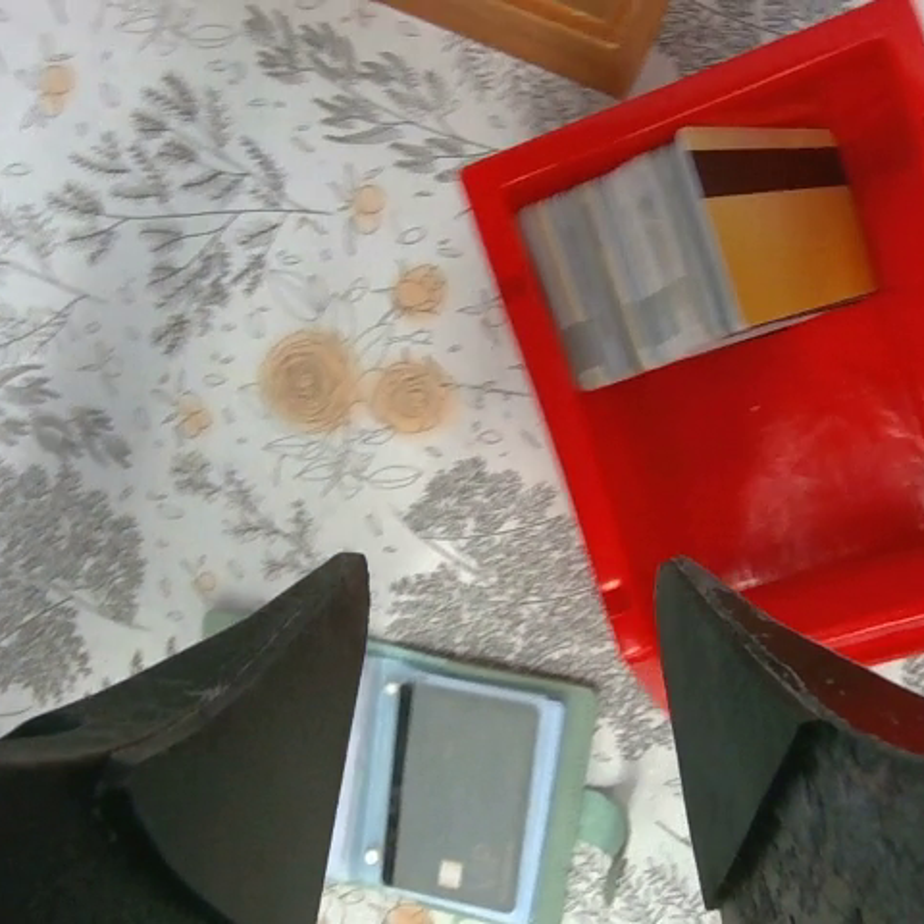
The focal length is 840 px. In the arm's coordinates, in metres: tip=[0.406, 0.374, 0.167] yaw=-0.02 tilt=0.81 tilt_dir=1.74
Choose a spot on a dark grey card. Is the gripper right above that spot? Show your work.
Dark grey card: pixel (462, 770)
Spot straight below the gripper: (568, 515)
Error right in the picture ~ -0.049 m
Error up in the picture ~ -0.108 m
Picture right, in the arm's axes = (cos(yaw), sin(yaw)) = (cos(-0.02), sin(-0.02)) = (1.000, -0.020)
Picture up, in the arm's axes = (-sin(yaw), cos(yaw)) = (0.020, 1.000)
Move = error right * picture right + error up * picture up = -0.049 * (1.000, -0.020) + (-0.108) * (0.020, 1.000) = (-0.051, -0.107) m
New position = tip + move = (0.406, 0.374) + (-0.051, -0.107) = (0.355, 0.267) m
Distance to move = sqrt((-0.051)**2 + (-0.107)**2) = 0.119 m
Lined up (within 0.02 m)? 0.119 >= 0.02, so no
